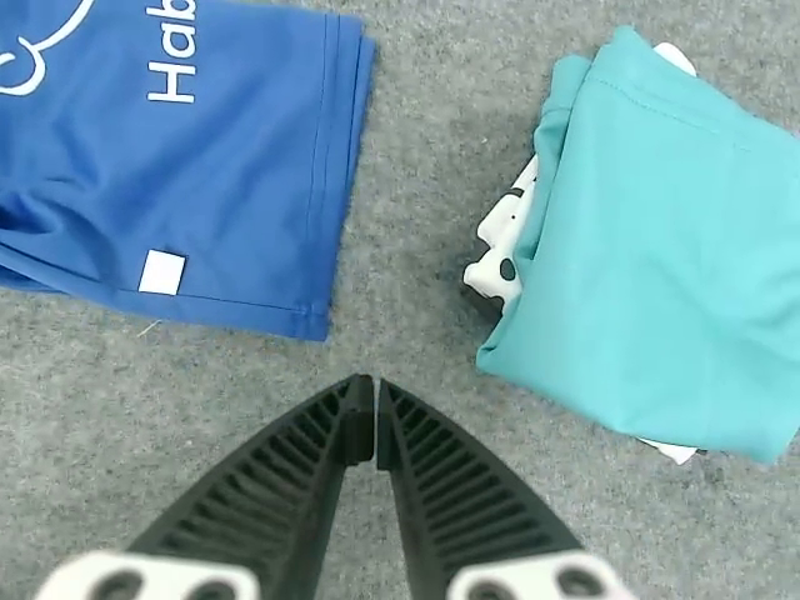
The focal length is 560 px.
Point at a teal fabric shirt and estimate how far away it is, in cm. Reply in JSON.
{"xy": [654, 319], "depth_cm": 25.0}
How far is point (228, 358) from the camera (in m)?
0.255
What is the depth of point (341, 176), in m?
0.265
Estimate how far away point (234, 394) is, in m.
0.254
